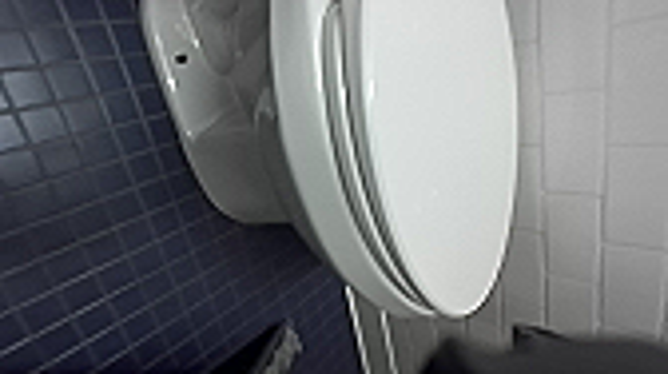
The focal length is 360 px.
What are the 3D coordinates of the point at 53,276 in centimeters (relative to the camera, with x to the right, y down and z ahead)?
(-42.2, 12.2, 54.4)

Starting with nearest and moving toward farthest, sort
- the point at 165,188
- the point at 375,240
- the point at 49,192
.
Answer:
the point at 375,240 → the point at 49,192 → the point at 165,188

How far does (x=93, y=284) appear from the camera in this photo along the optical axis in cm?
58.3

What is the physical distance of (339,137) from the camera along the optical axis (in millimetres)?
343

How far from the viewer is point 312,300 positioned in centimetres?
96.6

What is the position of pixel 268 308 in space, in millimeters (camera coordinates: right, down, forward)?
(-145, 268, 857)

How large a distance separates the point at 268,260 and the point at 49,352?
0.43 metres

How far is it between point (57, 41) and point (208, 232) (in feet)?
1.31

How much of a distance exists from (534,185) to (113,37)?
2.468 ft

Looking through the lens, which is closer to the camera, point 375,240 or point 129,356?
point 375,240

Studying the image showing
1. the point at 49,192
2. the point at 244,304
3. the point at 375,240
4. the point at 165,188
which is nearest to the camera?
the point at 375,240

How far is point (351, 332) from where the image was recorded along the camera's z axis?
1107mm

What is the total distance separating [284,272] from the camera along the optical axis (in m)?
0.89

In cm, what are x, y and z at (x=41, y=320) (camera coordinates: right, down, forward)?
(-43.5, 18.7, 53.6)

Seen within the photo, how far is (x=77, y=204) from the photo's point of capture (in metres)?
0.56

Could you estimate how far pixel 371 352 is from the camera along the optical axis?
1134 millimetres

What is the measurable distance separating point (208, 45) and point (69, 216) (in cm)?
35.5

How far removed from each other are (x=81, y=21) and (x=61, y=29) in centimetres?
3.2

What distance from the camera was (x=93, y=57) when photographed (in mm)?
563

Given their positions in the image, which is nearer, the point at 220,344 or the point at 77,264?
the point at 77,264

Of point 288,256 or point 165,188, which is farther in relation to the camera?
point 288,256

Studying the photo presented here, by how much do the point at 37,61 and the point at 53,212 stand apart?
0.730 ft

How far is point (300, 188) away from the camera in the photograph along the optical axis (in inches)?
14.85
